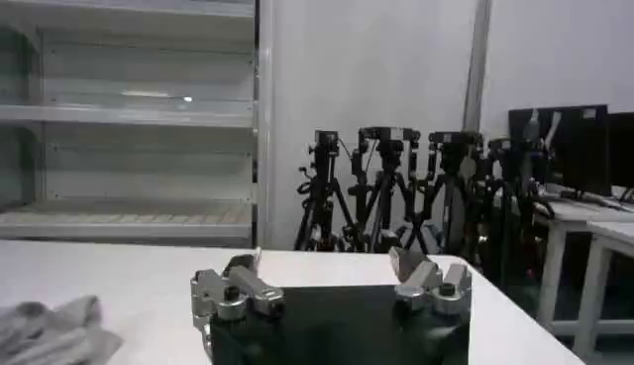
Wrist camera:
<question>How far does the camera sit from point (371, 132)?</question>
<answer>about 1.25 metres</answer>
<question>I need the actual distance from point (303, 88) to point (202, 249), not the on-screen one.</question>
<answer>about 1.11 metres</answer>
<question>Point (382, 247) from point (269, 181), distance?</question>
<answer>about 0.56 metres</answer>
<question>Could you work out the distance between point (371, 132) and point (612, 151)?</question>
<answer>about 1.02 metres</answer>
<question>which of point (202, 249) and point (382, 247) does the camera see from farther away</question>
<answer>point (382, 247)</answer>
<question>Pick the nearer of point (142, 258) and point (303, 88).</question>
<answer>point (142, 258)</answer>
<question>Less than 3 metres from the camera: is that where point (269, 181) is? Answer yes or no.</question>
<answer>yes</answer>
